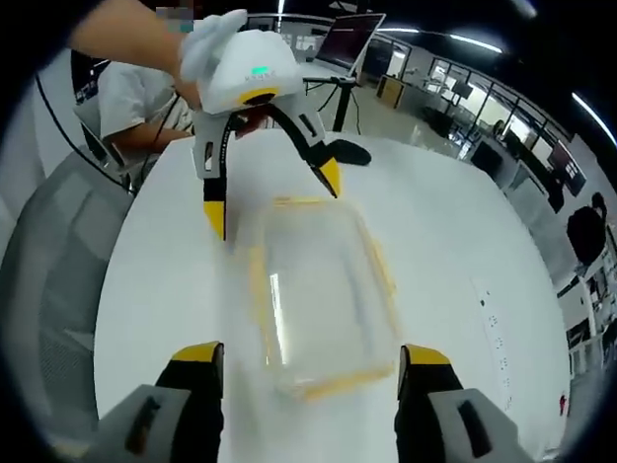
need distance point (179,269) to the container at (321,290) Roughly 18.0 centimetres
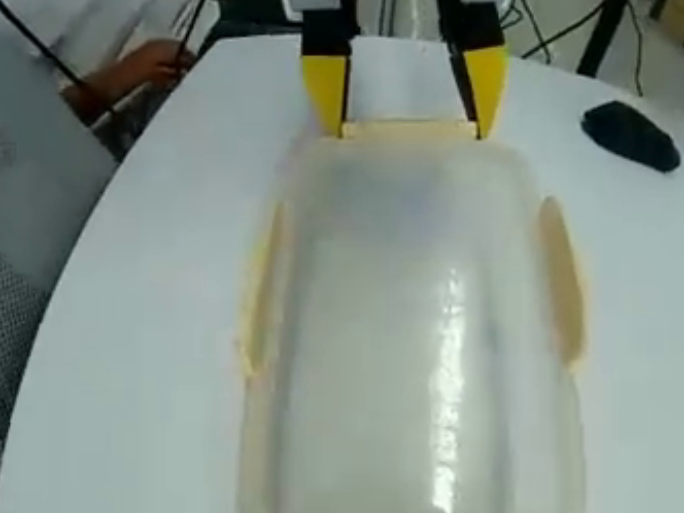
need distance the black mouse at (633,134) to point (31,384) Roughly 49.1 centimetres
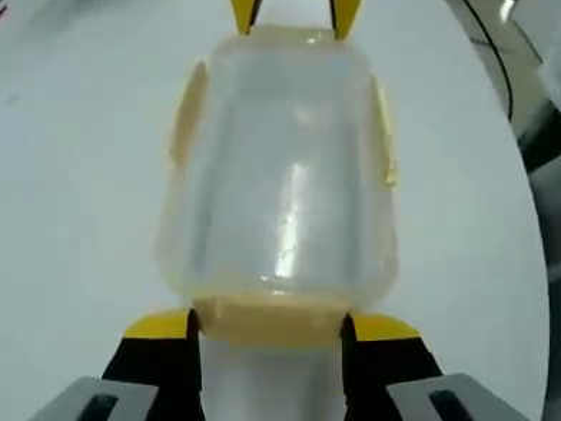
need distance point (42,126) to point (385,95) Roughly 35.6 centimetres
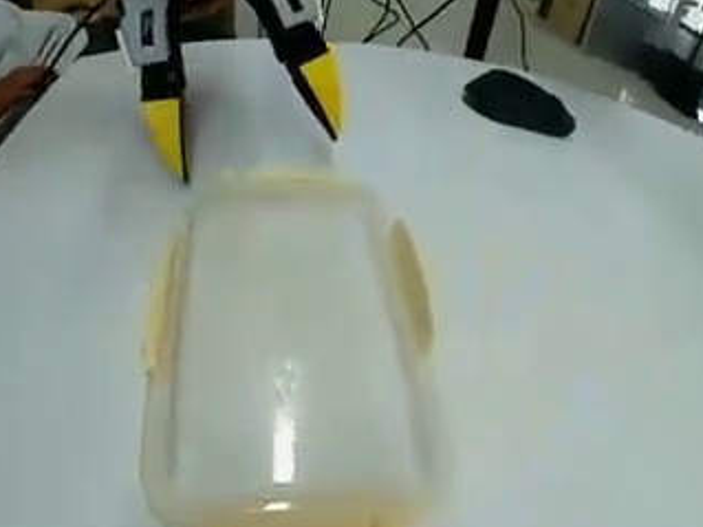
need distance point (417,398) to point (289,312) Roughly 6.6 centimetres
